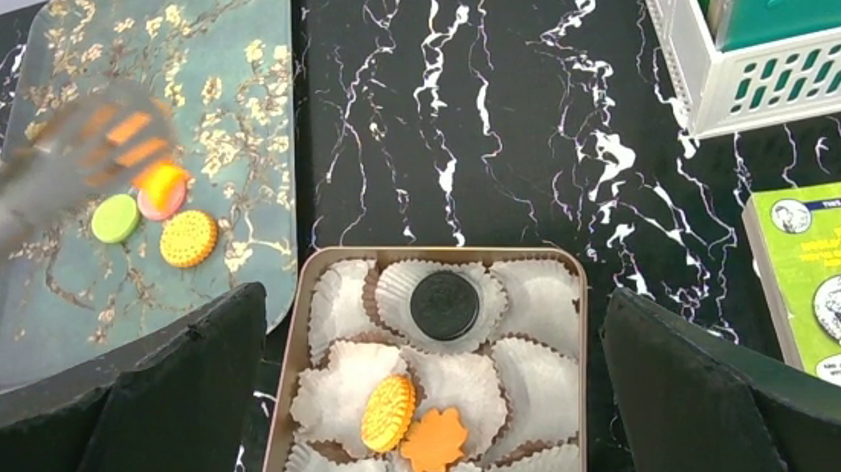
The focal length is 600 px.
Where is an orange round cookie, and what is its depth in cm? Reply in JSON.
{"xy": [389, 410], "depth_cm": 36.8}
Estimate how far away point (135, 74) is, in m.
0.592
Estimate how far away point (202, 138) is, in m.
0.533
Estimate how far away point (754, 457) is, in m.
0.078
